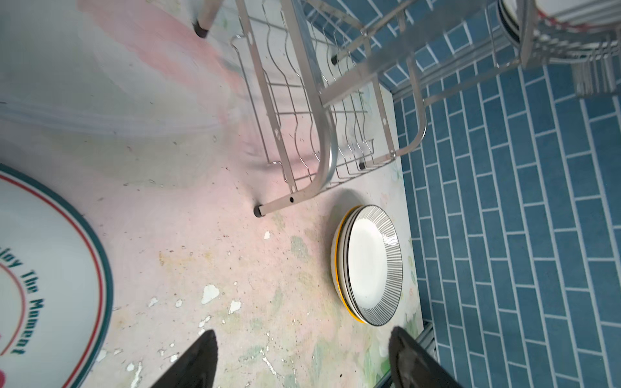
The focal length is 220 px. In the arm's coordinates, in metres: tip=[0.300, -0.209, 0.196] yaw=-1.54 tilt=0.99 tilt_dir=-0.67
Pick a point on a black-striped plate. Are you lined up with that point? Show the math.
Black-striped plate: pixel (369, 265)
Going straight down, the gripper lands at: (176, 291)
Offset right in the image ≈ 0.339 m
Offset up in the image ≈ 0.019 m
Image right, in the arm's axes = (cos(yaw), sin(yaw)) = (cos(-1.54), sin(-1.54)) = (0.031, -1.000)
Image up, in the arm's axes = (-sin(yaw), cos(yaw)) = (1.000, 0.031)
Move = offset right × image right + offset up × image up = 0.339 × (0.031, -1.000) + 0.019 × (1.000, 0.031) = (0.030, -0.338) m
Target = tip + move = (0.300, -0.209) + (0.030, -0.338) = (0.330, -0.547) m
Length of the move = √(0.030² + (-0.338)²) = 0.339 m
Lined up (within 0.02 m)? 0.339 ≥ 0.02, so no
